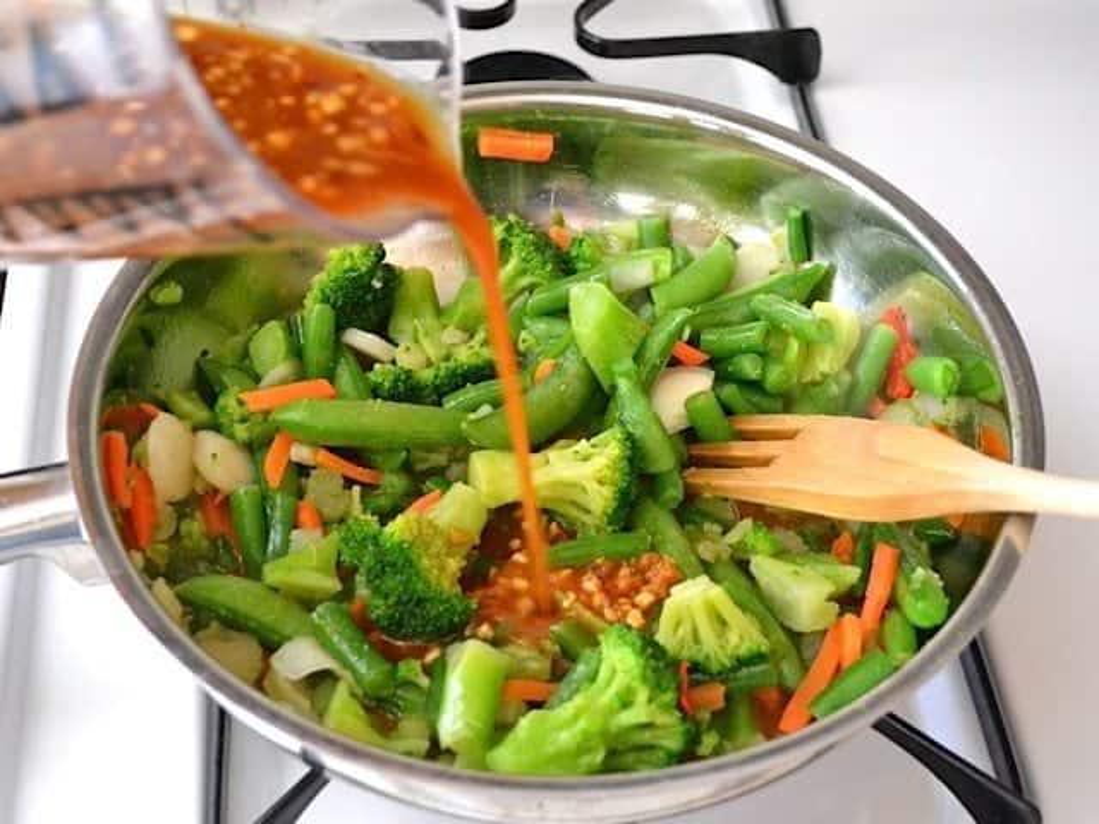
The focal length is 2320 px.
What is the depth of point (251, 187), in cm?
57.1
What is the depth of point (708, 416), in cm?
78.3
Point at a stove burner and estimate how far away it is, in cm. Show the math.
Location: (521, 67)
Endpoints: (466, 67), (589, 76)
Span in the image = sqrt((589 - 466)^2 + (76 - 67)^2) = 123 px
Physical span ≈ 4.8 cm
Distance = focal length * physical span / span in the image = 2320 * 4.8 / 123 = 90.5 cm
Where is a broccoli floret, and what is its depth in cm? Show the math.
Location: (605, 718)
Endpoints: (495, 771), (675, 680)
Span in the image = sqrt((675 - 495)^2 + (771 - 680)^2) = 202 px
Physical span ≈ 6.0 cm
Distance = focal length * physical span / span in the image = 2320 * 6.0 / 202 = 68.9 cm
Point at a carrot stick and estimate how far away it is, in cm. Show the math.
Location: (813, 684)
Endpoints: (785, 733), (838, 622)
Span in the image = sqrt((838 - 785)^2 + (733 - 622)^2) = 123 px
Physical span ≈ 3.9 cm
Distance = focal length * physical span / span in the image = 2320 * 3.9 / 123 = 73.6 cm
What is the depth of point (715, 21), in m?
0.96
